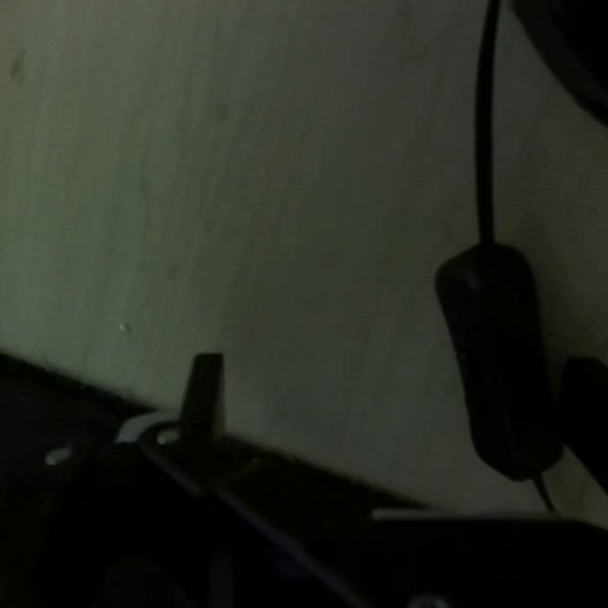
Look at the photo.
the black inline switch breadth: 2 centimeters
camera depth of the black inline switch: 14 centimeters
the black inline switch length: 6 centimeters
